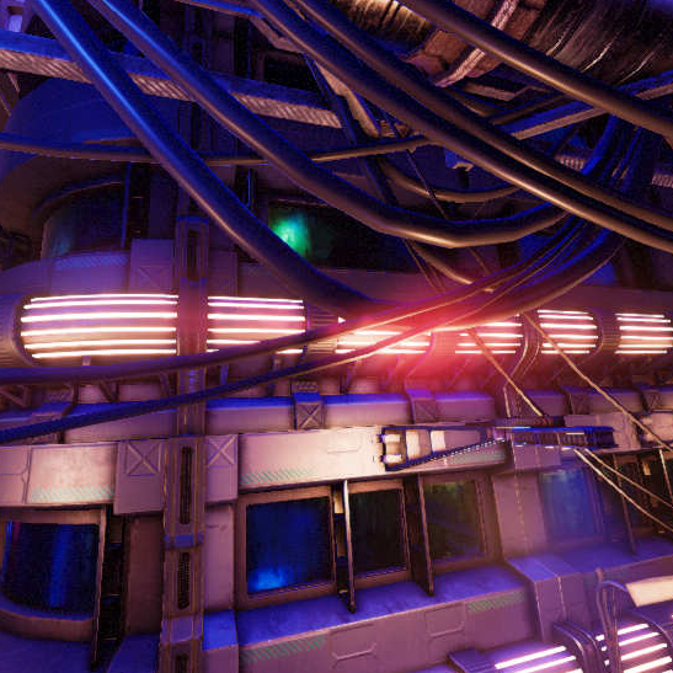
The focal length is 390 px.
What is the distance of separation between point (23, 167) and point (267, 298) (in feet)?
13.8

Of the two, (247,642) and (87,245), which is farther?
(87,245)

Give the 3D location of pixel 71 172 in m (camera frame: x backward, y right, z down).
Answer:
(-5.69, -4.00, -2.48)

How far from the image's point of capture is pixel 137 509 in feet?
13.7

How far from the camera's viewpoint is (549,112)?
392 cm

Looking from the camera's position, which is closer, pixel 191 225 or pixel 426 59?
pixel 426 59

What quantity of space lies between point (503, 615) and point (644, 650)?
190 centimetres

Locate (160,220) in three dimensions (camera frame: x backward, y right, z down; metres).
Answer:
(-5.47, -2.53, -1.66)

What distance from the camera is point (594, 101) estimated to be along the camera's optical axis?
272 centimetres

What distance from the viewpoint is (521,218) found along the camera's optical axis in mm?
3277

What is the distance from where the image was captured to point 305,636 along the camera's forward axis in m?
4.78

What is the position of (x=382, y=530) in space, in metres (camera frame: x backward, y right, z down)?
(-6.10, 0.67, 2.94)

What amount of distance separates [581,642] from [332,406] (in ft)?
14.4

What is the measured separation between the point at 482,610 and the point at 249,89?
6971mm

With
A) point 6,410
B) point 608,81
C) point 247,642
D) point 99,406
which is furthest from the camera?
point 6,410

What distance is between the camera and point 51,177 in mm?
5777

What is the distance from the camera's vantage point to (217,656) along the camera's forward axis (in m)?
4.32

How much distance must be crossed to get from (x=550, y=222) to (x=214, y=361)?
10.0 ft

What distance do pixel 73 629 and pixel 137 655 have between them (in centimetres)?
101

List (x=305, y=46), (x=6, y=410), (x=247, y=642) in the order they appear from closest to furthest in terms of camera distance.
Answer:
1. (x=305, y=46)
2. (x=247, y=642)
3. (x=6, y=410)

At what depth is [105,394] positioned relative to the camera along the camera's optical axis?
4.91m

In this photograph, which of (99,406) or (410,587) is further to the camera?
(410,587)

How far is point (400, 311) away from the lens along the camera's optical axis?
236 centimetres
